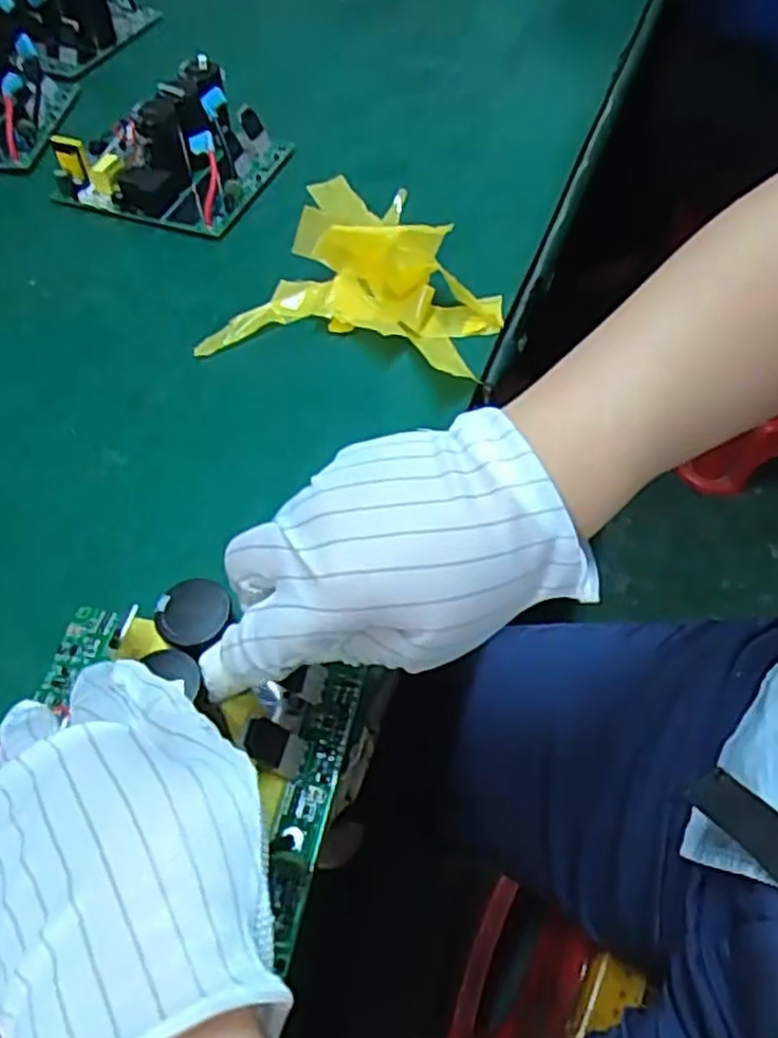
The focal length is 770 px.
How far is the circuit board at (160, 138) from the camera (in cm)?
53.8
